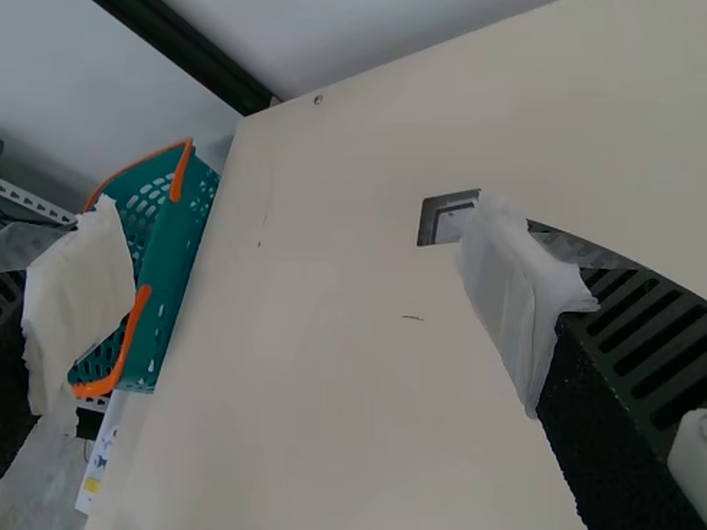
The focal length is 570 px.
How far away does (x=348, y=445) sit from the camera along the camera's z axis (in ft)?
1.643

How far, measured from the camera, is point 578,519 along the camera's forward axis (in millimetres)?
370

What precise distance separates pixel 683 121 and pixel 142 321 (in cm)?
61.7

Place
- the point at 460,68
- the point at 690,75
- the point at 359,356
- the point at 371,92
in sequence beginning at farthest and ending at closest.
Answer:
the point at 371,92, the point at 460,68, the point at 359,356, the point at 690,75

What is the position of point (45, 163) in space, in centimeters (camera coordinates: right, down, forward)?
(-72.5, -24.0, 127.9)

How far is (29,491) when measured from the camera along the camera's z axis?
2.390 m

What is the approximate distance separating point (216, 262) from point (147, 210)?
356 mm

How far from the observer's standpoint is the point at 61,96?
0.986m

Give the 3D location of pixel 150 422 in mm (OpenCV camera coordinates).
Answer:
(-251, 195, 694)

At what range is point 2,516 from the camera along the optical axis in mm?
2451

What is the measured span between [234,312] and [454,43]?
1.301 feet

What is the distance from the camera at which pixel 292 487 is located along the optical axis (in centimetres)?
52.0

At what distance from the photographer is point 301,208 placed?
669mm

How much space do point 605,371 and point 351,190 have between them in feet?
1.835

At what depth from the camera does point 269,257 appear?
2.199ft

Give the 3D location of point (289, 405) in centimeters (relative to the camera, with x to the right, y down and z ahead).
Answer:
(-6.4, 13.8, 56.1)

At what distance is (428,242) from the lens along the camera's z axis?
53.0 cm

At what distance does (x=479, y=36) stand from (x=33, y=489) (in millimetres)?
2621

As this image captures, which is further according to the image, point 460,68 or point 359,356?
point 460,68

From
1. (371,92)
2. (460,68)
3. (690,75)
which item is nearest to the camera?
(690,75)

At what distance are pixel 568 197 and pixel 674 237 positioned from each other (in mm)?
86

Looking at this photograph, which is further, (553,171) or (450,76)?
(450,76)
